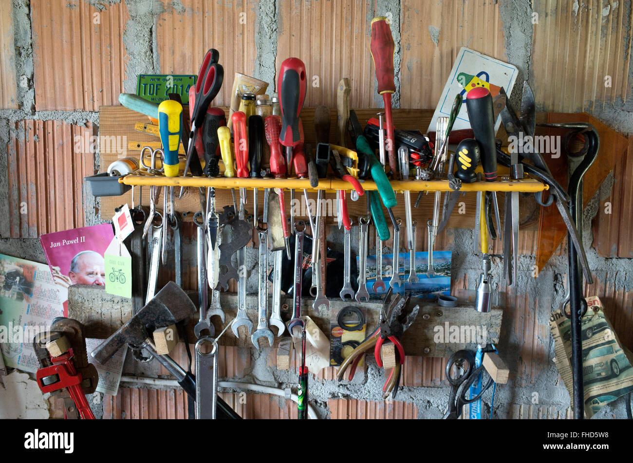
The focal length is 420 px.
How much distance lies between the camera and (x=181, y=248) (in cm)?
99

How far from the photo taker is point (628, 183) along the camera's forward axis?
0.94 meters

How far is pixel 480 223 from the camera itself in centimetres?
87

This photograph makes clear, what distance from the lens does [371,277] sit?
3.18 ft

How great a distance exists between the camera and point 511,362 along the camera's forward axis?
101 centimetres

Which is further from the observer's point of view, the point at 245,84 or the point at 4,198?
the point at 4,198

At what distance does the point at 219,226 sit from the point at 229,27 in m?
0.45

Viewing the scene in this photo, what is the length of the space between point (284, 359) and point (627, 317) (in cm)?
81

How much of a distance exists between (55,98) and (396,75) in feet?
2.65

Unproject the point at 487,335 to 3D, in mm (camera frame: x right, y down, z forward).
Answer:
(388, 237, 951)

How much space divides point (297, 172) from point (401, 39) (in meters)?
0.43

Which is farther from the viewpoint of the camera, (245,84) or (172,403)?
(172,403)

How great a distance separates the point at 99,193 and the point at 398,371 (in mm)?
713

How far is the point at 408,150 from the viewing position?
2.55 ft

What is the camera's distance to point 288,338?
0.97 metres

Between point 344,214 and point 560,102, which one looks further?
point 560,102

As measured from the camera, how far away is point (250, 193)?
3.11 feet

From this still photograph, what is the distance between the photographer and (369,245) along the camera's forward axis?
3.21 ft

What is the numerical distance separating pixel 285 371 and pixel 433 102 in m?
0.74

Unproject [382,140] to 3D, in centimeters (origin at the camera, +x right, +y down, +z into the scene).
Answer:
(12, -17, 78)

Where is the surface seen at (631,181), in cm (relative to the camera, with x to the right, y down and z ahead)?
(71, -11, 94)
